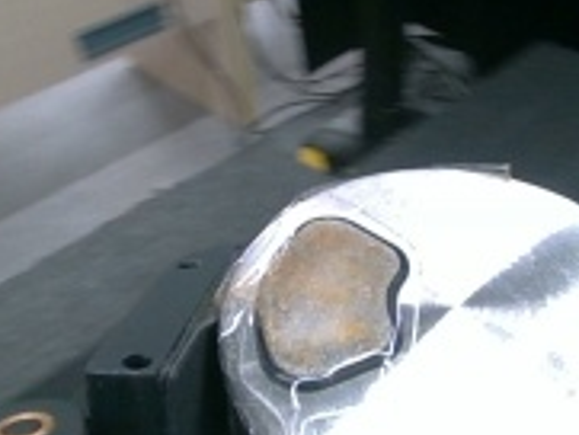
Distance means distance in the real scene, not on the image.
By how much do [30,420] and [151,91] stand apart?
2.533 meters

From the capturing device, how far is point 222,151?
2.182 metres

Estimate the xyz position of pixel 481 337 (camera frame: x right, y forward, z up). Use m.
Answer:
(0.022, 0.076, -0.014)

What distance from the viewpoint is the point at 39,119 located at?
96.23 inches

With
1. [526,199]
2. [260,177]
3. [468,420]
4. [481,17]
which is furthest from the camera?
[260,177]

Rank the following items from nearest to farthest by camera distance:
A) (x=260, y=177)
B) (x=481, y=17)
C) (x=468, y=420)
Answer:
(x=468, y=420), (x=481, y=17), (x=260, y=177)

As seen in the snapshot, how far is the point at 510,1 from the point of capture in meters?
1.625

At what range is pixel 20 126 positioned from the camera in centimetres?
243.2

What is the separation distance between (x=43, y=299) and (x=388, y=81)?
3.424 ft

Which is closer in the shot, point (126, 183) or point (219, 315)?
point (219, 315)

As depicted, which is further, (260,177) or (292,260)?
(260,177)

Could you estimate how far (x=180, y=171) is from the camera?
212.8cm

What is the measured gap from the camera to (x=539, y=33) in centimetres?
159.9

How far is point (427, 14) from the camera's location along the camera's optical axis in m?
1.858

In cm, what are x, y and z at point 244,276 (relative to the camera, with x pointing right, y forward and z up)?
(-0.5, 8.7, -0.7)

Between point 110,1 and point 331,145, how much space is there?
724 mm

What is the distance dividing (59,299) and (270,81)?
40.08 inches

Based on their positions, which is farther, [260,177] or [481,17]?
[260,177]

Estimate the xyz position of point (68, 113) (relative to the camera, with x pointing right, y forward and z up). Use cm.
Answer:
(-73.9, 246.4, 34.9)

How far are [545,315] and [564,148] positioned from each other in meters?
0.399

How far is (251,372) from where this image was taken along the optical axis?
0.077 meters

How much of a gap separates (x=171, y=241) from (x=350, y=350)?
1.812 m

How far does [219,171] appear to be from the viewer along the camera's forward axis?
209.3 cm
